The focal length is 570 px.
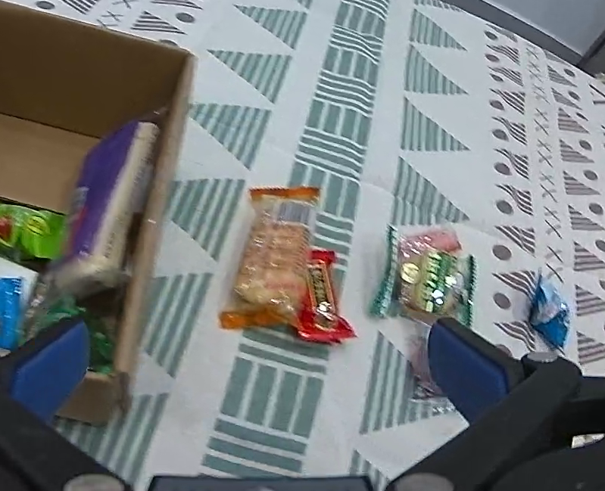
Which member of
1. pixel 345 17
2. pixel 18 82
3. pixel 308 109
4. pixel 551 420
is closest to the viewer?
pixel 551 420

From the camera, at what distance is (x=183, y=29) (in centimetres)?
45.7

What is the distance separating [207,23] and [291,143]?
0.149 meters

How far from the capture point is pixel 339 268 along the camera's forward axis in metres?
0.378

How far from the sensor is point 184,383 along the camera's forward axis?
301 mm

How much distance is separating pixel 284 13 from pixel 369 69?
0.338ft

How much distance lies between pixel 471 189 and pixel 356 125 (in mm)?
112

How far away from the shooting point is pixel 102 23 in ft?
1.429

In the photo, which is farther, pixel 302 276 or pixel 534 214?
pixel 534 214

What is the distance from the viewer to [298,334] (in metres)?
0.337

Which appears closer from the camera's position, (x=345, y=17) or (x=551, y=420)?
(x=551, y=420)

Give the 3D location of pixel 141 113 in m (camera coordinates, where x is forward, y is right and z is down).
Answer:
(0.334, -0.100, -0.081)

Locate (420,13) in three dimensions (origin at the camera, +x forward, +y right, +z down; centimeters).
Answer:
(59.1, 13.8, -25.9)

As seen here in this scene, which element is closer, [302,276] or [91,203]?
[91,203]

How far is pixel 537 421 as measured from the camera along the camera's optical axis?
7.7cm

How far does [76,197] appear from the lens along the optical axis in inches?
11.56

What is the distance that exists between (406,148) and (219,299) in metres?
0.220

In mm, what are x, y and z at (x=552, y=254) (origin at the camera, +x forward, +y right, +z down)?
(460, 219, 12)

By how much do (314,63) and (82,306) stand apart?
32.4 cm

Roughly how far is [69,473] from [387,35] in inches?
21.88

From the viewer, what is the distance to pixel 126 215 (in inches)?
11.04

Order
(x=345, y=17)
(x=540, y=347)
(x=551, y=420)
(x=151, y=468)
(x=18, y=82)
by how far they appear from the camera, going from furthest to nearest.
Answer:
(x=345, y=17), (x=540, y=347), (x=18, y=82), (x=151, y=468), (x=551, y=420)

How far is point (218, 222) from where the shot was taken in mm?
364
